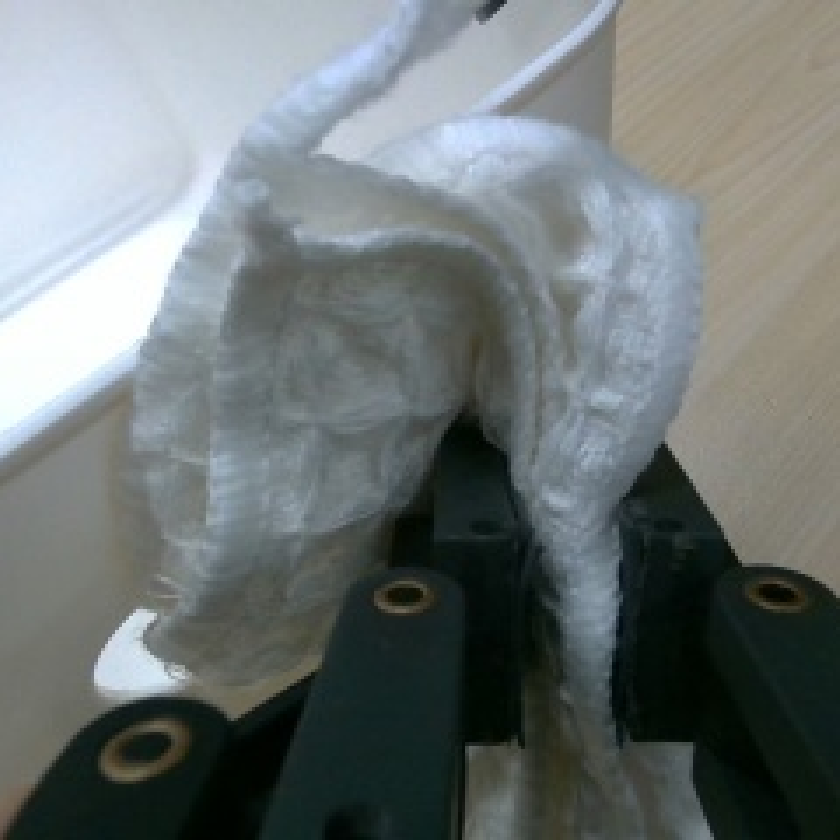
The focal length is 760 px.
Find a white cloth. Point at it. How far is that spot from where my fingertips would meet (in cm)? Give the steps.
Where the fingertips would meet: at (548, 471), depth ~ 11.4 cm
White cloth: at (414, 288), depth ~ 8.9 cm
Ahead = object depth - fingertip depth = 8.9 - 11.4 = -2.5 cm
Right of the fingertips ~ -1.8 cm
Down from the fingertips ~ -2.3 cm
Distance = sqrt(ahead**2 + right**2 + down**2) = sqrt((-2.5)**2 + (-1.8)**2 + (-2.3)**2) = 3.8 cm
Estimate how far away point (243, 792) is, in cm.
6.1
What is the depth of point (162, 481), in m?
0.095
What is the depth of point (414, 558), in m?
0.091
